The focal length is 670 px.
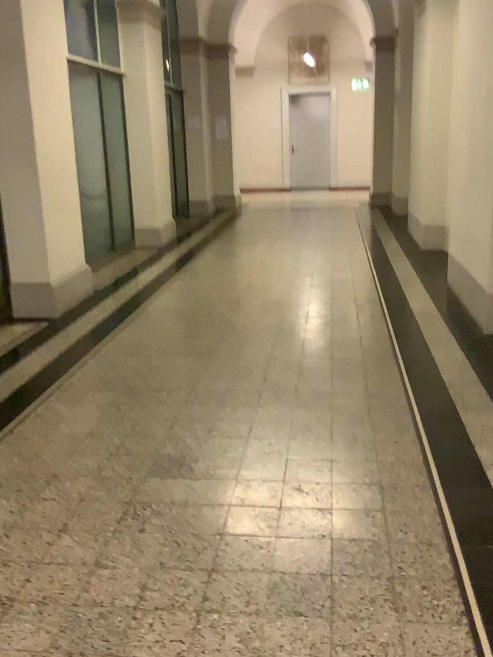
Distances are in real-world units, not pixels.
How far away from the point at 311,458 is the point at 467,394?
1125 millimetres

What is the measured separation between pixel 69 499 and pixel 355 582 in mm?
1212

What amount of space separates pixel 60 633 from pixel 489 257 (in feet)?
12.4

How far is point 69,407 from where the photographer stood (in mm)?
3691

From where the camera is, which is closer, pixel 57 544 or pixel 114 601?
pixel 114 601

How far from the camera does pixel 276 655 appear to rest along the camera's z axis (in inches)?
76.0

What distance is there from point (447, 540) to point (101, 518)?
50.6 inches

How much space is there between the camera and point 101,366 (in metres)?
4.32

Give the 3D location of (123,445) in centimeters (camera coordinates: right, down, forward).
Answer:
(-58, 55, 323)

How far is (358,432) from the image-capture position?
3.26 meters

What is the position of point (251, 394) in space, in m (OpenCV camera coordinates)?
(0.03, 0.37, 3.77)

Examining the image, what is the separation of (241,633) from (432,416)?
1733 millimetres

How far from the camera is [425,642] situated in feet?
6.40

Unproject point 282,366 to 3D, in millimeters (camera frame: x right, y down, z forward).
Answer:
(226, 232, 4194)

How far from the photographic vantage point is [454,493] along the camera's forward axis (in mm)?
2691

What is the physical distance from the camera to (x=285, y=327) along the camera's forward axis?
495 centimetres

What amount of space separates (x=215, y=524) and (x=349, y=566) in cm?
54

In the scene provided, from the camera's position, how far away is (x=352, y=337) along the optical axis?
4.68 metres

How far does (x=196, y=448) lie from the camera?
3169mm
